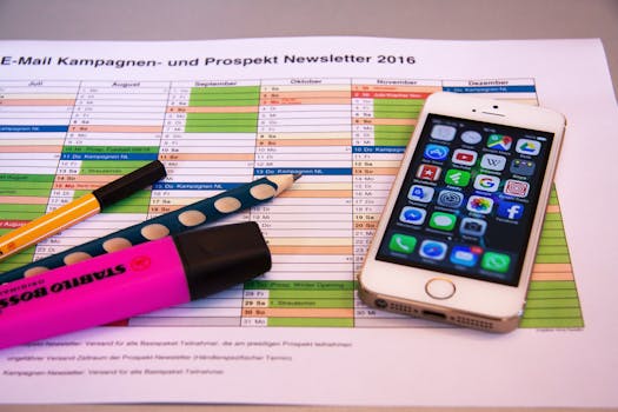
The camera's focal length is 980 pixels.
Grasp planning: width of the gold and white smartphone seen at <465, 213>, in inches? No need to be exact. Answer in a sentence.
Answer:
The width across the gold and white smartphone seen at <465, 213> works out to 2 in.
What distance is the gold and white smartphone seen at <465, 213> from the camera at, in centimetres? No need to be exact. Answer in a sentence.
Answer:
In this image, the depth of the gold and white smartphone seen at <465, 213> is roughly 38 cm.
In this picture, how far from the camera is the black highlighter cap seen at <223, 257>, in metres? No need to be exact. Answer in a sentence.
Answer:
Measured from the camera, the black highlighter cap seen at <223, 257> is 0.36 m away.
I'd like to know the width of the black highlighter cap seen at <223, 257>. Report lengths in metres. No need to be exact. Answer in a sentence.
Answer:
The real width of the black highlighter cap seen at <223, 257> is roughly 0.03 m.
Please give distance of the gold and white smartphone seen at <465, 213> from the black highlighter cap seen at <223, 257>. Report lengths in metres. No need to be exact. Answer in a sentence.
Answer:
Taking depth into account, the gold and white smartphone seen at <465, 213> and the black highlighter cap seen at <223, 257> are 0.09 m apart.
